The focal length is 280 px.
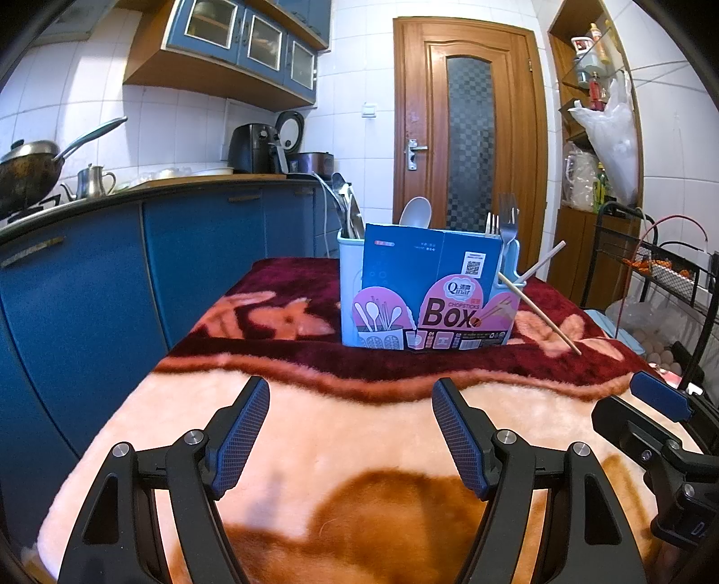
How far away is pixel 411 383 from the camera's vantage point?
214 millimetres

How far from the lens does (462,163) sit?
1268 millimetres

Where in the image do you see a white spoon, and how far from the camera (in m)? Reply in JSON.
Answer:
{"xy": [416, 211], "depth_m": 0.258}

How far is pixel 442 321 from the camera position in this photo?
246 mm

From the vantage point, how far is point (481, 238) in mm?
214

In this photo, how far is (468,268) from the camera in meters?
0.23

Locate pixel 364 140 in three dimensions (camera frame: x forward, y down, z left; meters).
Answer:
(1.396, -0.964, -0.063)

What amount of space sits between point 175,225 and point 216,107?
3.226 feet

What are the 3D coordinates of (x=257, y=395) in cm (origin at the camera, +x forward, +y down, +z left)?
(10.0, 3.4, 3.7)

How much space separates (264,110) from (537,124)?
5.266 feet

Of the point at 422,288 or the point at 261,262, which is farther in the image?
the point at 261,262

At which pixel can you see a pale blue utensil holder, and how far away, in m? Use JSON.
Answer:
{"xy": [348, 288], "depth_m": 0.250}

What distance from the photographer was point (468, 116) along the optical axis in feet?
3.75

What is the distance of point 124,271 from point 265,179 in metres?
0.56

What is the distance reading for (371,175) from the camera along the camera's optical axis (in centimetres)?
147.4

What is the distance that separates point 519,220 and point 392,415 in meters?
1.51

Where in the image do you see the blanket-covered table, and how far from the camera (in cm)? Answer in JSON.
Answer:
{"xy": [360, 427], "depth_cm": 17.5}

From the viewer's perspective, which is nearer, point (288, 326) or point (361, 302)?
point (361, 302)

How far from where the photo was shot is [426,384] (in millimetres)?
213

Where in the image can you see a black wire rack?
[665, 270]

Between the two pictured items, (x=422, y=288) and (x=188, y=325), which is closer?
(x=422, y=288)

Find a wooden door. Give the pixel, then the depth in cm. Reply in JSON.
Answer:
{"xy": [472, 135], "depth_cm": 118.3}
